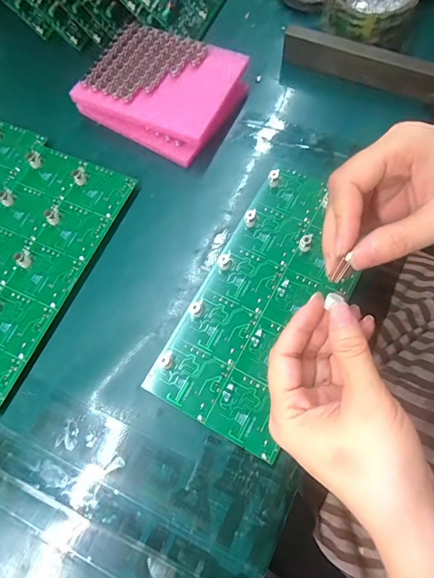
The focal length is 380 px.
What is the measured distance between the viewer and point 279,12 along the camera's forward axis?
433mm

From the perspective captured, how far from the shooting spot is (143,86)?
0.36 meters

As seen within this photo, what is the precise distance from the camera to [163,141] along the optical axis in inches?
14.24

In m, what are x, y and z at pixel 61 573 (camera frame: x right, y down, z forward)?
(-0.102, 0.188, 0.248)

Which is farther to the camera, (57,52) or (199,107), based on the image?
(57,52)

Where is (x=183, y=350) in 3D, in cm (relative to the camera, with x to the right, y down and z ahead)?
(-2.6, 4.8, 29.0)

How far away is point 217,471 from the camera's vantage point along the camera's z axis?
26.5cm

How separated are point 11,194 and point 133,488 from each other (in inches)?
10.82

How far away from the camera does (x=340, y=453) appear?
0.18 meters

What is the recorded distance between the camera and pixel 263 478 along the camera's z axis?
0.861 ft

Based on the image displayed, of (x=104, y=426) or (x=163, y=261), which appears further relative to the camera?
(x=163, y=261)

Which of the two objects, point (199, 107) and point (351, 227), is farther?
point (199, 107)

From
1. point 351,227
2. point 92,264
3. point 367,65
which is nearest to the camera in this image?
point 351,227

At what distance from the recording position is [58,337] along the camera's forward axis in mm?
305

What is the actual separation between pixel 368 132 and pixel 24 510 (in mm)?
430

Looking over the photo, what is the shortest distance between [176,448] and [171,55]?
1.179ft

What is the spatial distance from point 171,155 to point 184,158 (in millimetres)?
14

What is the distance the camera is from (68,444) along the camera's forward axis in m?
0.28

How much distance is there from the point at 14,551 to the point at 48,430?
0.08m

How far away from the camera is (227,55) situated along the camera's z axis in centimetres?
37.3

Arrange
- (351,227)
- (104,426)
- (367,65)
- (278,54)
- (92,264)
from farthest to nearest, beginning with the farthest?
(278,54) > (367,65) > (92,264) > (104,426) > (351,227)

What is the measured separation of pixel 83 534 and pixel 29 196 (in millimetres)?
281

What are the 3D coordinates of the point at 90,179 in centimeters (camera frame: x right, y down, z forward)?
(-11.9, -10.3, 35.2)
